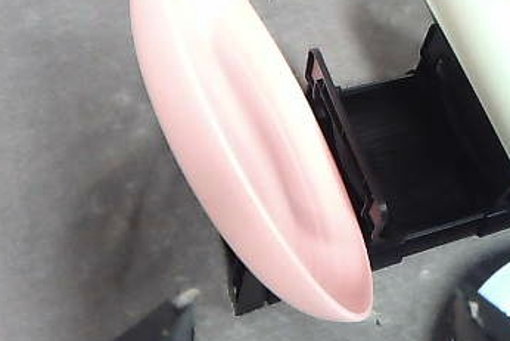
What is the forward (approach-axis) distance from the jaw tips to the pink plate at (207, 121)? 10.5 cm
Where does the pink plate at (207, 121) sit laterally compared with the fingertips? left 4.0 cm
